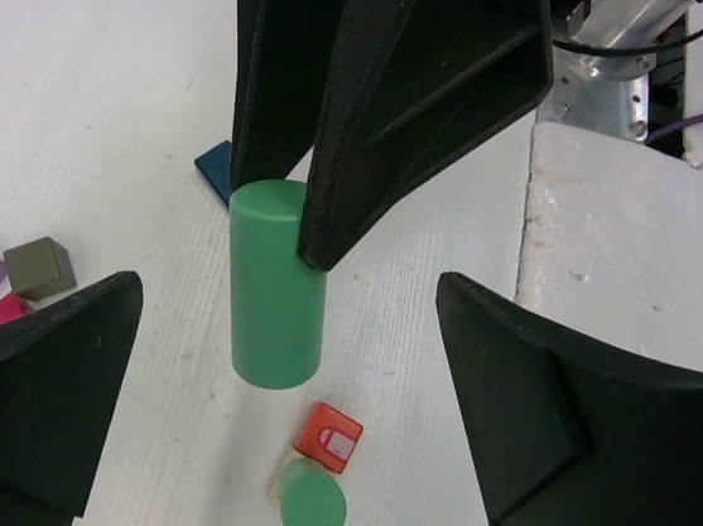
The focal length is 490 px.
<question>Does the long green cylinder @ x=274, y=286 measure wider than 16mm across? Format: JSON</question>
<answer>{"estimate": true}</answer>
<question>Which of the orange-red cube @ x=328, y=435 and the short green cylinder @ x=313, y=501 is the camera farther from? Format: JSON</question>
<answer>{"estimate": "orange-red cube"}</answer>
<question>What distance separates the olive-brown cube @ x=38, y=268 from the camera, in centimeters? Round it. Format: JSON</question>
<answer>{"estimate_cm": 30}</answer>
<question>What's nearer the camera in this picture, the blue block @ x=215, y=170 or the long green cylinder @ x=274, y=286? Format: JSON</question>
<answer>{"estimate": "long green cylinder"}</answer>
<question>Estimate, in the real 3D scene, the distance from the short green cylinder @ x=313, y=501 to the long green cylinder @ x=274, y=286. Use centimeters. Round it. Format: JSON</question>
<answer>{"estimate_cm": 13}</answer>
